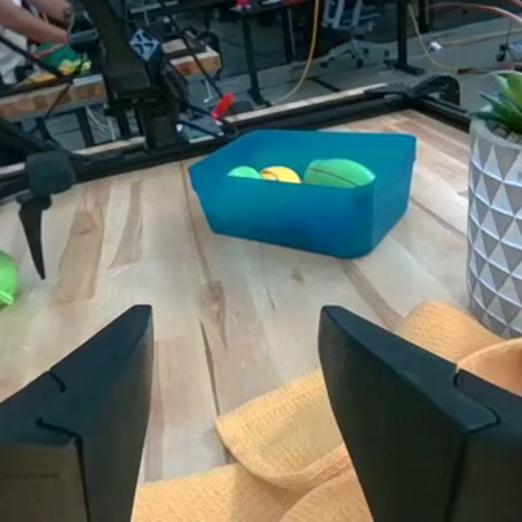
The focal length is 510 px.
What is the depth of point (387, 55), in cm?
470.2
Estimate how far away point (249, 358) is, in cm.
33.9
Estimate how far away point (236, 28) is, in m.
4.225
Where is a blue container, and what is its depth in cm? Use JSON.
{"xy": [325, 219], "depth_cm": 40.8}
